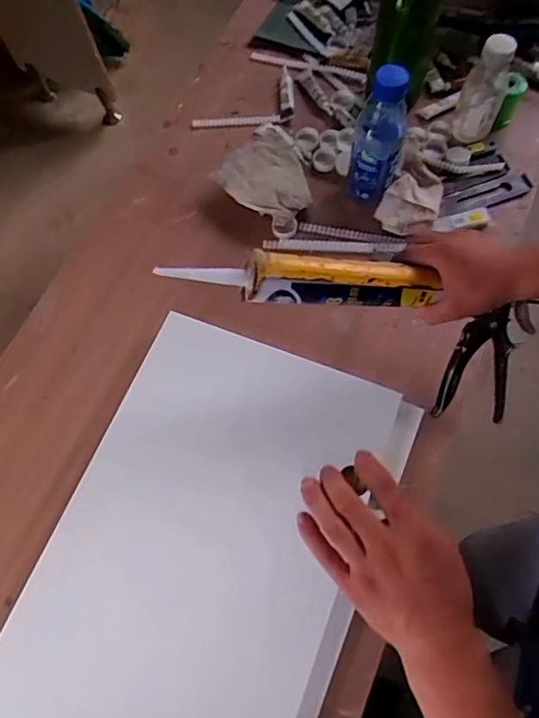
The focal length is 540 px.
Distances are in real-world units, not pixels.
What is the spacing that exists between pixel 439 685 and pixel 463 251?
379 mm

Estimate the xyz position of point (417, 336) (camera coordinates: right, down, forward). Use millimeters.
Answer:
(200, -31, 728)

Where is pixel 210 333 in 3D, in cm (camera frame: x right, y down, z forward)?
(-7.6, -3.3, 68.9)

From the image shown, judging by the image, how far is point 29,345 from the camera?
2.326ft

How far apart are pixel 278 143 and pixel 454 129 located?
1.006 feet

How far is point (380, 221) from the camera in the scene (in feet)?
2.540

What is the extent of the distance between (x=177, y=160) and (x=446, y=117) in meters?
0.472

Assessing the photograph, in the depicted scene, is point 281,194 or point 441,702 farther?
point 281,194

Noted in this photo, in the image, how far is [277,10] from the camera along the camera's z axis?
4.152 feet

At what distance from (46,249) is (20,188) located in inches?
15.56

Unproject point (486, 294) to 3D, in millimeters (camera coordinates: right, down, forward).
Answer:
(217, -65, 537)

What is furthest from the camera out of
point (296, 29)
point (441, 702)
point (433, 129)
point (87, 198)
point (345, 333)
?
point (87, 198)

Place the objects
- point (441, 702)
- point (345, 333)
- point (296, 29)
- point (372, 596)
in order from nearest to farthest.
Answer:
point (441, 702), point (372, 596), point (345, 333), point (296, 29)

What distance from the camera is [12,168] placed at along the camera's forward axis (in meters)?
1.903

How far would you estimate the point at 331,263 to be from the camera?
1.758 ft

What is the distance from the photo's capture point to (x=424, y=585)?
1.182 ft

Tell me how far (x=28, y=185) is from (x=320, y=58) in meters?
1.301

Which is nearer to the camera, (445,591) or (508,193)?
(445,591)

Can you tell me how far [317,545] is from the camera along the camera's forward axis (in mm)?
398

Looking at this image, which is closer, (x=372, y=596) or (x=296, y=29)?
(x=372, y=596)

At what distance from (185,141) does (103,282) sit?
326 millimetres

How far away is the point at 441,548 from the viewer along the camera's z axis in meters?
0.377

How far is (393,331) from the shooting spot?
2.410ft
